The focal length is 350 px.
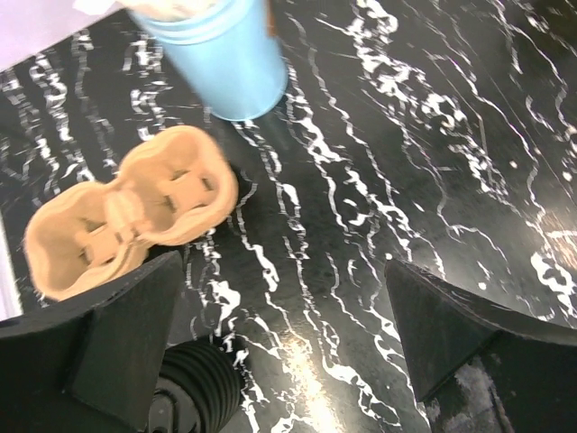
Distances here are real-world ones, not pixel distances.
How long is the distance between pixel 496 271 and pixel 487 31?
10.26 inches

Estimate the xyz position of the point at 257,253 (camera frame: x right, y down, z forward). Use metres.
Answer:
(-0.035, 0.036, 0.376)

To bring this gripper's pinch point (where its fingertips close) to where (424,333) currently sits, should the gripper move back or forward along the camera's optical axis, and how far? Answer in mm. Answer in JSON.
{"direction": "back", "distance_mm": 39}

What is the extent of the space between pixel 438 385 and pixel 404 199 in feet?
0.921

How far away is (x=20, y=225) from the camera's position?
1.415ft

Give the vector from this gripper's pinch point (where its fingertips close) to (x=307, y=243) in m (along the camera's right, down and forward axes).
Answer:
(0.021, 0.005, 0.220)

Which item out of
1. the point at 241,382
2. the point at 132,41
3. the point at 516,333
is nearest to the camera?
the point at 516,333

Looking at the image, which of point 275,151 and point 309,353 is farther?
point 275,151

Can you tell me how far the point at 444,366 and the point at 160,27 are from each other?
28.9 centimetres

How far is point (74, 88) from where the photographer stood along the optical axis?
457mm

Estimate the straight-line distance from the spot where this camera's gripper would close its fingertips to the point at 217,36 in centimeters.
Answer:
21.5

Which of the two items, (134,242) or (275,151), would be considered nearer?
(134,242)

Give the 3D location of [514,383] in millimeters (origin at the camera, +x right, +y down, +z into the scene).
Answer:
(43, 32, 67)

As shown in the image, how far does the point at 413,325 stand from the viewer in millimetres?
120

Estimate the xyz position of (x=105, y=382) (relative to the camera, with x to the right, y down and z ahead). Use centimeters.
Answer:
(-4.6, 4.1, 8.7)

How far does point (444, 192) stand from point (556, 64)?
18.0 cm

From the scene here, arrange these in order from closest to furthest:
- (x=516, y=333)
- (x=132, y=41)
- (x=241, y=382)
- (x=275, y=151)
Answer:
(x=516, y=333)
(x=241, y=382)
(x=275, y=151)
(x=132, y=41)

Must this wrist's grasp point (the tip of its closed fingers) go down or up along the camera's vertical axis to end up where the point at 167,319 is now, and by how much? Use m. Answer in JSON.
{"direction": "down", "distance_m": 0.018}

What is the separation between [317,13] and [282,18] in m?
0.043

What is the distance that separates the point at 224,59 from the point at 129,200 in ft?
0.515

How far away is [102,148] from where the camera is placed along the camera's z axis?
0.433 m

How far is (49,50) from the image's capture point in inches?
18.75

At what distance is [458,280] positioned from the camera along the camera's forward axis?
0.339 meters

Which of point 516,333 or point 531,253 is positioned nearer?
point 516,333

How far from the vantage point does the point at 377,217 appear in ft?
1.189

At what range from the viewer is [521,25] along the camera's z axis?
1.232 ft

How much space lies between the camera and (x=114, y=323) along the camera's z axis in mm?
90
